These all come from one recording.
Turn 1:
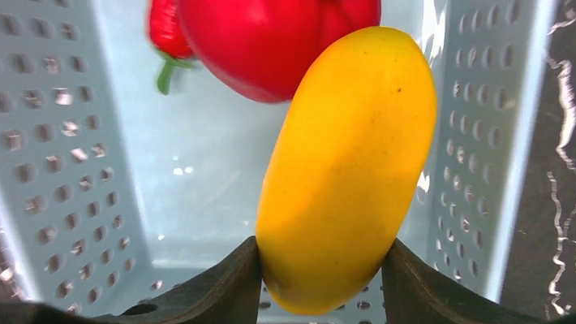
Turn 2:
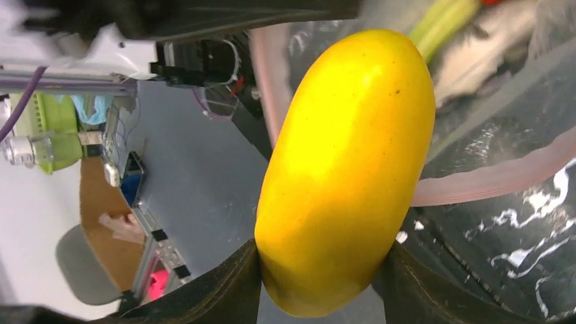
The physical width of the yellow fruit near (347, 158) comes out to 5 centimeters.
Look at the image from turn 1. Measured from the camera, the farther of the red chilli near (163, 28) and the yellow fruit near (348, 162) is the red chilli.
